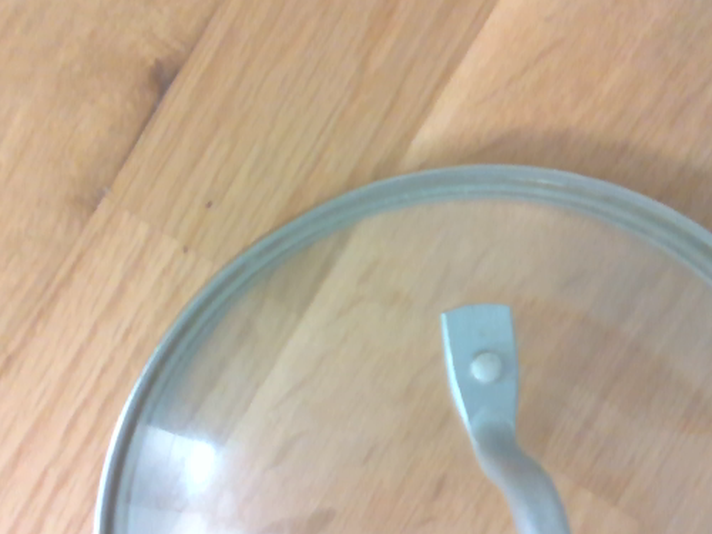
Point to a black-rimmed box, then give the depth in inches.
I don't see any black-rimmed box in this image.
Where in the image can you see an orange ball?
This image doesn't seem to have an orange ball in it.
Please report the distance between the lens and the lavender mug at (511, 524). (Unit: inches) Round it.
I can't see the lavender mug here.
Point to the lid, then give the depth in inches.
(445, 422), 7 in
